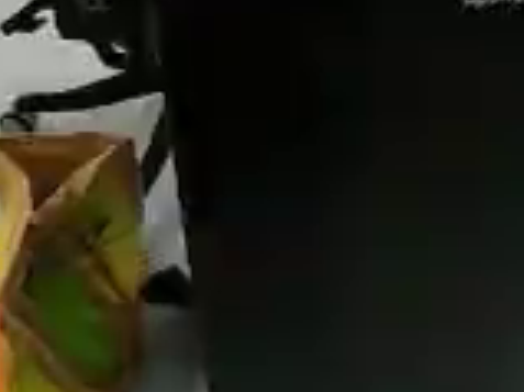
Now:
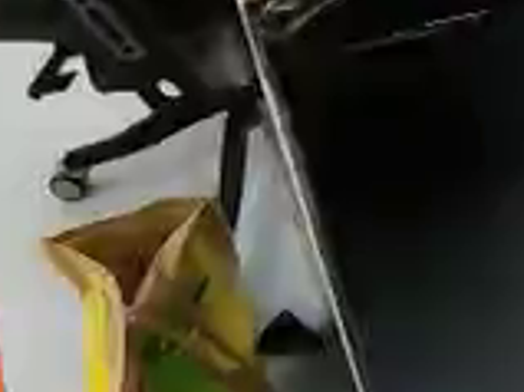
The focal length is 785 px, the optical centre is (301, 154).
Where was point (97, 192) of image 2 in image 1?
[38, 129]
